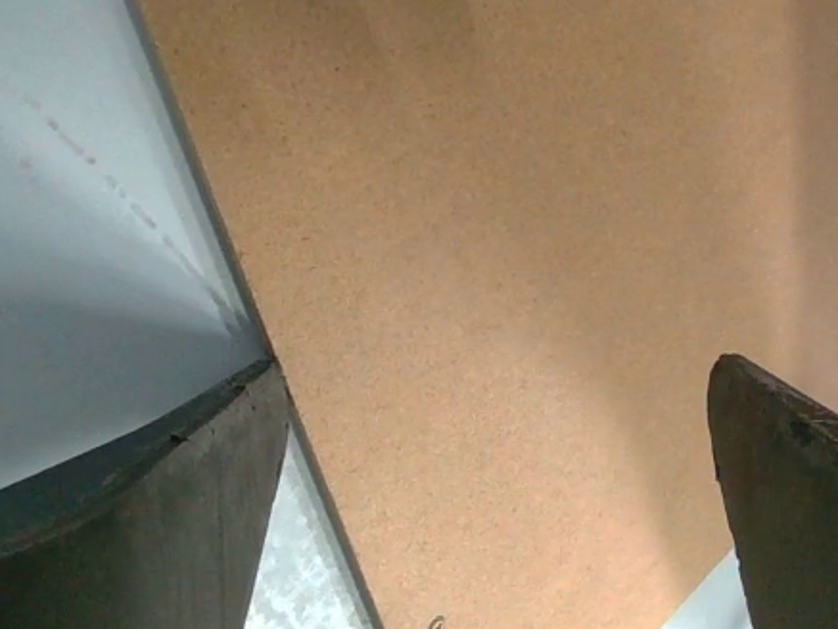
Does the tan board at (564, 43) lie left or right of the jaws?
Going by the photo, right.
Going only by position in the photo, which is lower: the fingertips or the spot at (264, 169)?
The fingertips are lower in the photo.
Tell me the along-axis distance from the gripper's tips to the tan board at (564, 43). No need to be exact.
About 7 cm along the axis.
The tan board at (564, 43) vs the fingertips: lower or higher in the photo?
The tan board at (564, 43) is higher in the photo.
